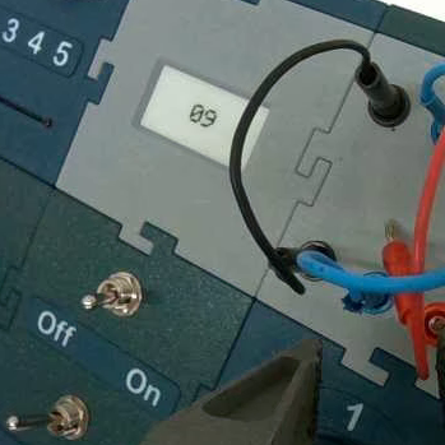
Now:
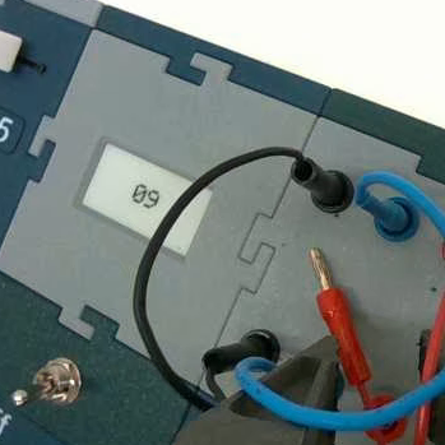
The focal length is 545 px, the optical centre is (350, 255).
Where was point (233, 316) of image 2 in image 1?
[291, 226]
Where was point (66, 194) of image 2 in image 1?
[125, 115]
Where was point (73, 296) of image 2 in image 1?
[132, 213]
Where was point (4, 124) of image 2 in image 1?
[63, 48]
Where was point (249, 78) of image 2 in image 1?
out of view
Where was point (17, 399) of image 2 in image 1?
[81, 310]
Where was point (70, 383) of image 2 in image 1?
[131, 296]
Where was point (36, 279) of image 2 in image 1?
[97, 198]
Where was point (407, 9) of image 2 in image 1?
out of view
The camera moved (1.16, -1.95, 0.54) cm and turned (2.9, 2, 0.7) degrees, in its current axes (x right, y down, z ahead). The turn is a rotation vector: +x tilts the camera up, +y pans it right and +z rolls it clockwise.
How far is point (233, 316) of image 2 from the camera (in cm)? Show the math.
Same point in image 1: (291, 226)
Lens distortion: small
Corrected for the turn = (291, 226) rotated by (-2.9, -2, -0.7) degrees = (272, 254)
Disparity in y = 254 - 316 = -62 px
Pixels from centre = 254 - 255 = -1 px
Depth = (focal length * move down - pixels from centre * move ahead) / disparity = (545 * (-1.95) - (-1) * 0.54) / (-62) = (-1062.75 - (-0.54)) / (-62) = -1062.21 / (-62) = 17.1 cm
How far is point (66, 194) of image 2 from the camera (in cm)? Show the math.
Same point in image 1: (125, 115)
Lens distortion: small
Corrected for the turn = (125, 115) rotated by (-2.9, -2, -0.7) degrees = (104, 145)
Disparity in y = 145 - 194 = -49 px
Pixels from centre = 145 - 255 = -110 px
Depth = (focal length * move down - pixels from centre * move ahead) / disparity = (545 * (-1.95) - (-110) * 0.54) / (-49) = (-1062.75 - (-59.4)) / (-49) = -1003.35 / (-49) = 20.5 cm
